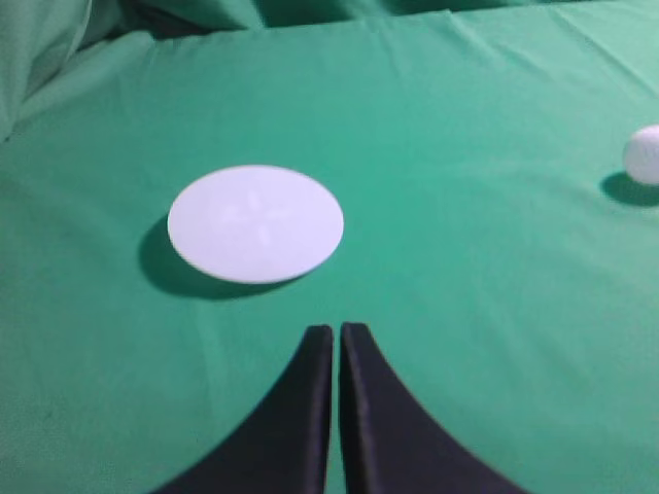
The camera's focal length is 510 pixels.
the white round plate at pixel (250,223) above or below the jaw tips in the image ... above
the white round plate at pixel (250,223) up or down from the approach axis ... down
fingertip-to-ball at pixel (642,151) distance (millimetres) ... 309
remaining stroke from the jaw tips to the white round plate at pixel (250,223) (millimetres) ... 220
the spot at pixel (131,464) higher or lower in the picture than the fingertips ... lower
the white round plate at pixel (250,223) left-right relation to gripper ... left
